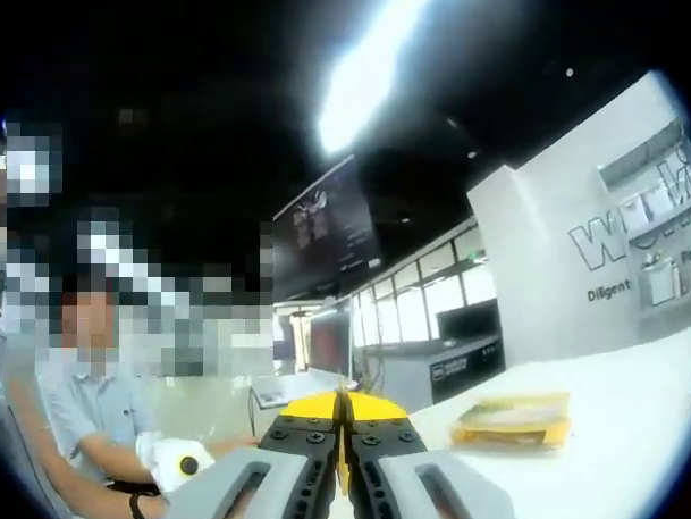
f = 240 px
depth reading for the open yellow box at (514, 423) ... 0.27 m.
depth at the surface at (412, 150) ... 2.30 m.
camera-to-surface at (415, 93) distance ... 1.69 m.
the surface at (507, 194) vs the surface at (314, 248) nearer camera ... The surface at (314, 248).
the surface at (436, 318) depth from viewpoint ... 3.80 m.
the surface at (345, 276) depth ... 0.64 m.
lens-to-surface at (348, 328) distance ... 0.61 m.
